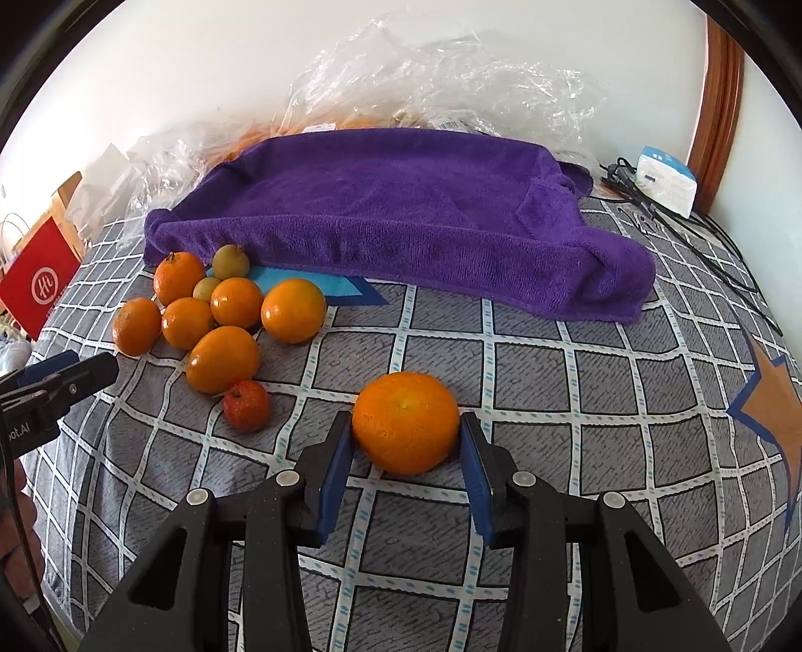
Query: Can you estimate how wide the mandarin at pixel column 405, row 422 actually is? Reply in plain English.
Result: Around 1.5 inches across.
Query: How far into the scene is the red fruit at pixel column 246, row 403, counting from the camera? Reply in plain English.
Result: It's 4.6 inches away.
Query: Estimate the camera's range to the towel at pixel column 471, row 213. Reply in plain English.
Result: 8.5 inches, roughly.
